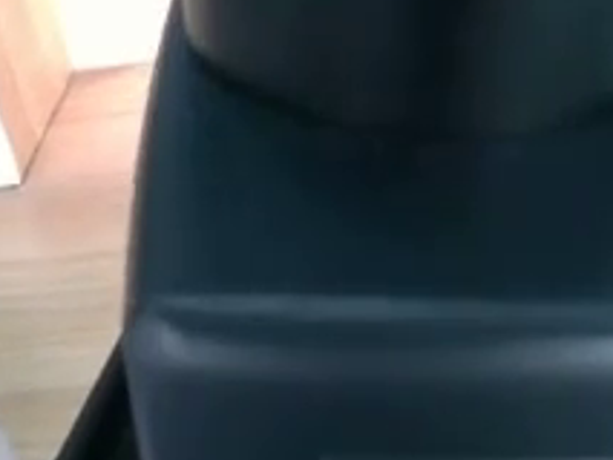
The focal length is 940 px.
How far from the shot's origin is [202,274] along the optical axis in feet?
0.164

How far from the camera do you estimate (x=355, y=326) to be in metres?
0.048

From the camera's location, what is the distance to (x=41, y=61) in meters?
0.372

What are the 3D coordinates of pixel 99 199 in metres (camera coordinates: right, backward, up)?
(-0.072, -0.325, 0.010)

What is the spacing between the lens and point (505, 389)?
0.161ft

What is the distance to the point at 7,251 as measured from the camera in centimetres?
30.8

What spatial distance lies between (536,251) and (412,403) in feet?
0.036

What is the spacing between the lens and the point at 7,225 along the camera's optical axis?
12.62 inches

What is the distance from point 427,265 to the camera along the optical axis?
5.1 cm

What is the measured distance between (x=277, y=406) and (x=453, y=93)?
2.2cm

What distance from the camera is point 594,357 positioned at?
0.049 metres

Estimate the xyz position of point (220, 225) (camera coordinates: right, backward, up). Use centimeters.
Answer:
(-0.5, -5.3, 0.0)

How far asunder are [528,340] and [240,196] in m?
0.018

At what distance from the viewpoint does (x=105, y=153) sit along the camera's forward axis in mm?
349

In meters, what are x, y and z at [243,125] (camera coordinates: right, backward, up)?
(-0.004, -0.060, 0.006)
